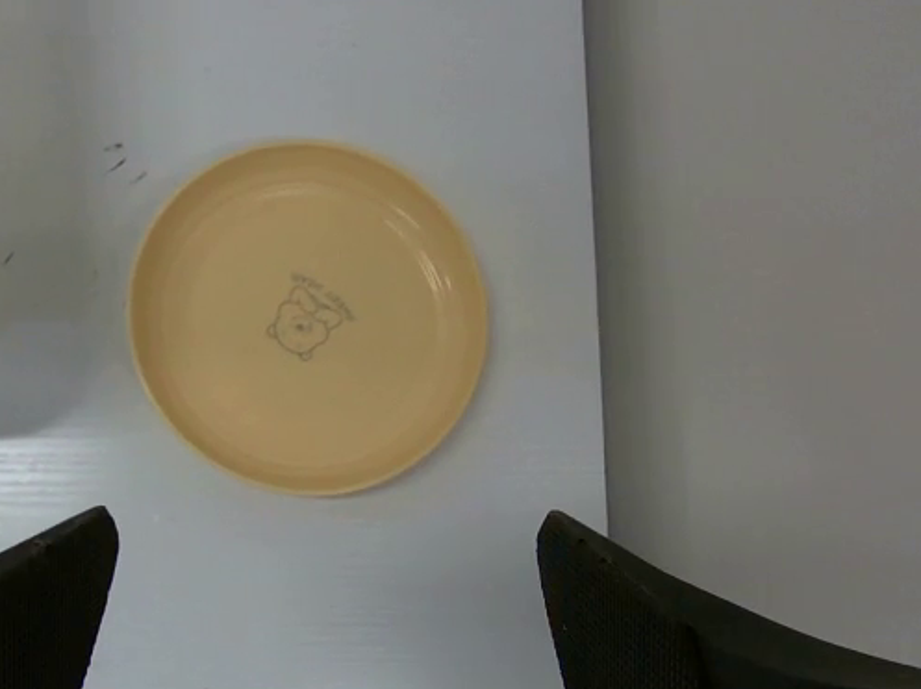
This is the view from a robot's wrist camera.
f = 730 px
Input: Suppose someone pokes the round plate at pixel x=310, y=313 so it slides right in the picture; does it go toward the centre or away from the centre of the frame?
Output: toward the centre
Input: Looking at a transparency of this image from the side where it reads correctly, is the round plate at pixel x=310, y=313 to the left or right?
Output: left
